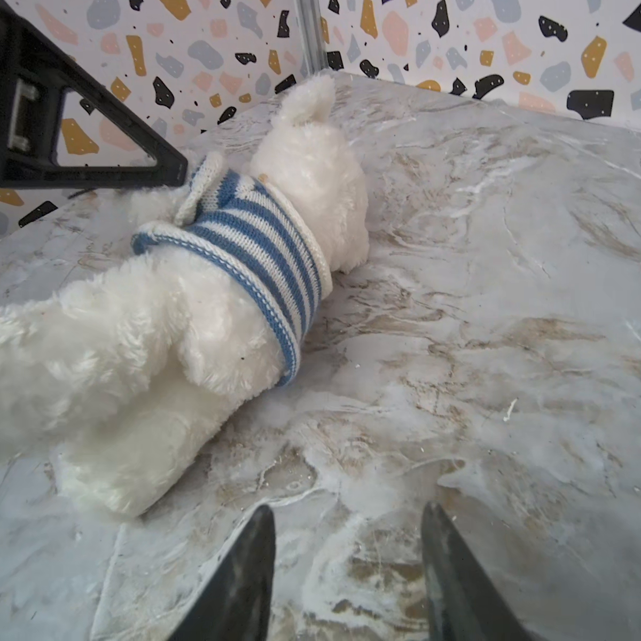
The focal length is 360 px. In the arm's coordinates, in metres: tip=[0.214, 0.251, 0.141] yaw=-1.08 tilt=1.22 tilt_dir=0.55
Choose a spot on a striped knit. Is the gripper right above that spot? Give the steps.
Striped knit: at (240, 225)
Where the gripper would land: (385, 598)
Offset right in the image ~ -0.058 m
Offset up in the image ~ 0.142 m
Image right, in the arm's axes = (cos(yaw), sin(yaw)) = (cos(-1.08), sin(-1.08)) = (0.471, -0.882)
Image up, in the arm's axes = (-sin(yaw), cos(yaw)) = (0.882, 0.471)
Move = offset right * image right + offset up * image up = -0.058 * (0.471, -0.882) + 0.142 * (0.882, 0.471) = (0.098, 0.118) m
Target = tip + move = (0.214, 0.251) + (0.098, 0.118) = (0.312, 0.369) m
Length of the move = sqrt(0.098**2 + 0.118**2) = 0.153 m
Lined up (within 0.02 m)? 0.153 >= 0.02, so no
